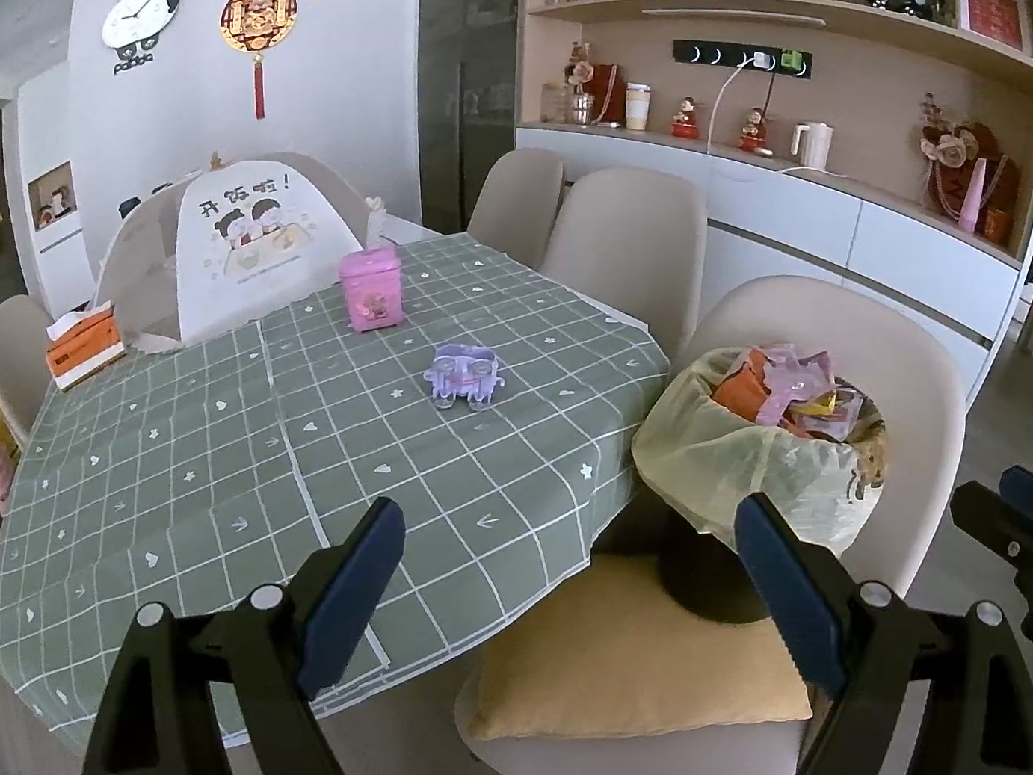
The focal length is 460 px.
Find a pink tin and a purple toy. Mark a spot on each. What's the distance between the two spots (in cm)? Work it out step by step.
Pink tin: pixel (369, 287), depth ≈ 52.4 cm
Purple toy: pixel (464, 376), depth ≈ 43.0 cm
Gap across the image ≈ 18.5 cm
Depth gap = 52.4 - 43.0 = 9.4 cm
Distance = √(gap across the image² + depth gap²) = √(18.5² + 9.4²) = 20.8 cm
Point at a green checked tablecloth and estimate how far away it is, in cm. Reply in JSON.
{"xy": [272, 429], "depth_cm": 39.5}
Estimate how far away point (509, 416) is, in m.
0.436
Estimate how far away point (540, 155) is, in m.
1.298
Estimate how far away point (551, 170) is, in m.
1.255
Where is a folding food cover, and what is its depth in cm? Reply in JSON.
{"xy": [244, 250], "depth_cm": 57.9}
